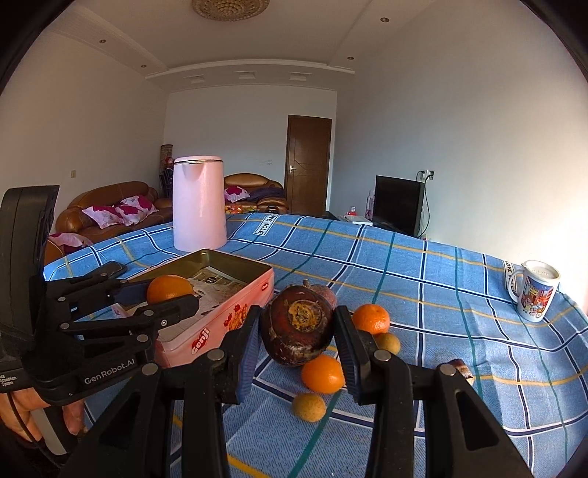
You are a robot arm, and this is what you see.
**Question:** Depth estimate for point x=426, y=379, please. No need to be exact.
**Answer:** 6 cm

**Question:** Report the point-to-point distance between point x=204, y=289 and point x=228, y=149. No need to be exact.
**Answer:** 431 cm

**Question:** point x=244, y=232 further than 100 cm from cam
Return a boolean.
**Answer:** False

